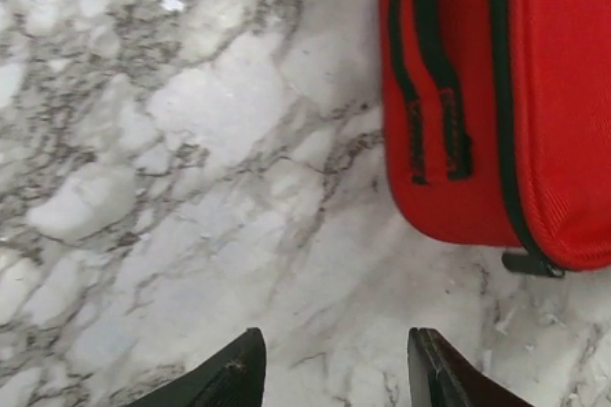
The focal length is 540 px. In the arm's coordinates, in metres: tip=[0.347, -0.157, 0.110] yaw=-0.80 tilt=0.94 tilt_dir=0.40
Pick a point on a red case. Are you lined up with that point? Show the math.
Red case: pixel (571, 80)
Going straight down, the gripper lands at: (247, 313)
Gap right in the image: about 0.084 m
Gap up in the image: about 0.083 m
Image right, in the arm's axes = (cos(yaw), sin(yaw)) = (cos(-0.80), sin(-0.80)) = (0.697, -0.717)
Image up, in the arm's axes = (-sin(yaw), cos(yaw)) = (0.717, 0.697)
Move = gap right * image right + gap up * image up = 0.084 * (0.697, -0.717) + 0.083 * (0.717, 0.697) = (0.118, -0.002) m
New position = tip + move = (0.347, -0.157) + (0.118, -0.002) = (0.465, -0.159) m
Length of the move = sqrt(0.118^2 + (-0.002)^2) = 0.118 m
Lined up (within 0.02 m)? 0.118 >= 0.02, so no
